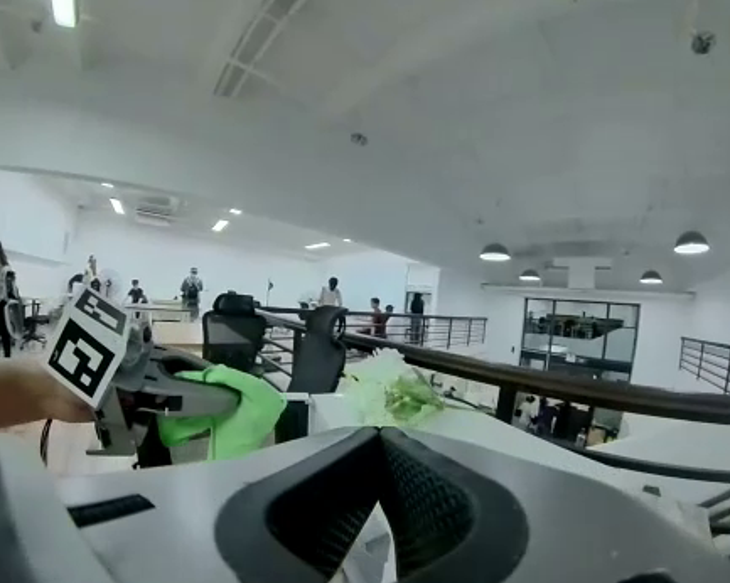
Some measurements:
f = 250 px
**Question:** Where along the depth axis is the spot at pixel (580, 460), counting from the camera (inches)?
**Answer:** 9 inches.

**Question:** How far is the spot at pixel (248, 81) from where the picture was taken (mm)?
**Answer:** 2293 millimetres.

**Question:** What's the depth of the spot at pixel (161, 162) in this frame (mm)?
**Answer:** 2335 millimetres.

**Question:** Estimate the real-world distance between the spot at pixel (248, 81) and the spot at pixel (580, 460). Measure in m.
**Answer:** 3.69 metres.

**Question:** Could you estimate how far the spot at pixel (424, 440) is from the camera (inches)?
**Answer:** 3 inches.

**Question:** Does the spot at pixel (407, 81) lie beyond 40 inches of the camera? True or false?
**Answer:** True.

